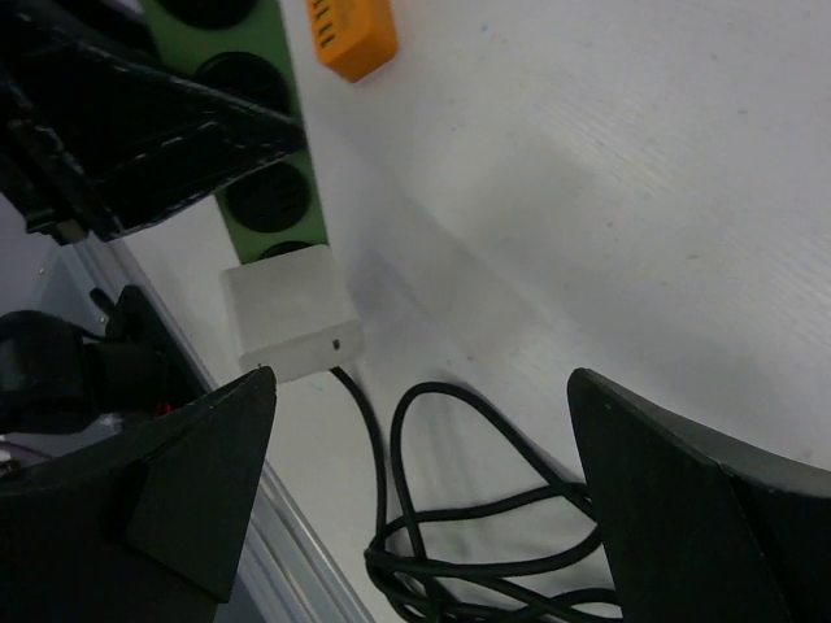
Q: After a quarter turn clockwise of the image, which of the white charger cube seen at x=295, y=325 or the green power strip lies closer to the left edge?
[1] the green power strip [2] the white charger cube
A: 2
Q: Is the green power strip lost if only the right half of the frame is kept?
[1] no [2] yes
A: 2
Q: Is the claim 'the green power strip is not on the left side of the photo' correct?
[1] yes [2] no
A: 2
